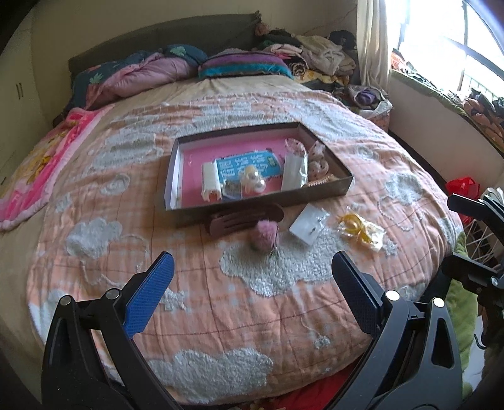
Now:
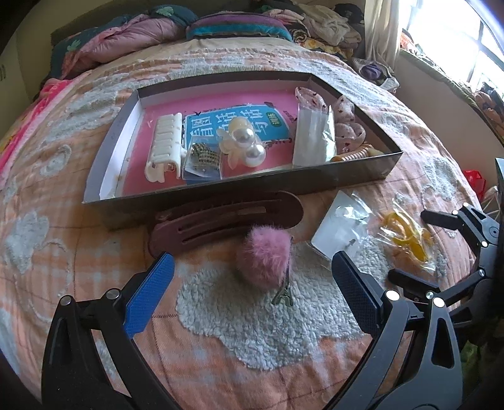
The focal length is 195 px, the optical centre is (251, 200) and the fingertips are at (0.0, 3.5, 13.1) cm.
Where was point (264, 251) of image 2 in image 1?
[264, 229]
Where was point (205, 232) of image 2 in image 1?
[235, 224]
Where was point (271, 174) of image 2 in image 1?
[268, 196]
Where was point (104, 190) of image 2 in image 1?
[171, 205]
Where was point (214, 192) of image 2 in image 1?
[238, 204]
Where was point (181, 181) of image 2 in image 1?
[220, 200]
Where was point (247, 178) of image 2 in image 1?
[256, 198]
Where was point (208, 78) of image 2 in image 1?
[227, 131]
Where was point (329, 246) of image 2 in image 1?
[300, 232]
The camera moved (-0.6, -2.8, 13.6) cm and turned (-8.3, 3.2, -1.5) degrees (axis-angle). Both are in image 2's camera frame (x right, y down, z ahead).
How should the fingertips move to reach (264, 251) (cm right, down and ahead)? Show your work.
In image 1: (264, 229)
Lens distortion: small
Corrected for the turn = (264, 229) rotated by (8.3, -3.2, 1.5) degrees = (253, 201)
Shift in y = 201 - 251 = -50 px
Pixels from centre = 201 - 200 = 1 px
Depth = (focal length × move down - pixels from centre × move ahead) / shift = (195 × (-2.8) - 1 × 13.6) / (-50) = (-546 - 13.6) / (-50) = -559.6 / (-50) = 11.2 cm
Right of the camera = (x - centre x) × depth / focal length = (264 - 251) × 11.2 / 195 = 0.7 cm
Down from the camera = (y - centre y) × depth / focal length = (251 - 200) × 11.2 / 195 = 2.9 cm
From the fingertips = (right, down, depth) - fingertips = (0.7, 2.9, 11.2) - (0.0, 3.5, 13.1) = (0.7, -0.6, -1.9) cm
Between the fingers? yes
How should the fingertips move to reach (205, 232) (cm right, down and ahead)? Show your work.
In image 1: (235, 224)
Lens distortion: small
Corrected for the turn = (235, 224) rotated by (8.3, -3.2, 1.5) degrees = (224, 195)
Shift in y = 195 - 232 = -37 px
Pixels from centre = 195 - 200 = -5 px
Depth = (focal length × move down - pixels from centre × move ahead) / shift = (195 × (-2.8) - (-5) × 13.6) / (-37) = (-546 - (-68)) / (-37) = -478 / (-37) = 12.9 cm
Right of the camera = (x - centre x) × depth / focal length = (205 - 251) × 12.9 / 195 = -3.0 cm
Down from the camera = (y - centre y) × depth / focal length = (232 - 200) × 12.9 / 195 = 2.1 cm
From the fingertips = (right, down, depth) - fingertips = (-3.0, 2.1, 12.9) - (0.0, 3.5, 13.1) = (-3.0, -1.4, -0.2) cm
Between the fingers? maybe
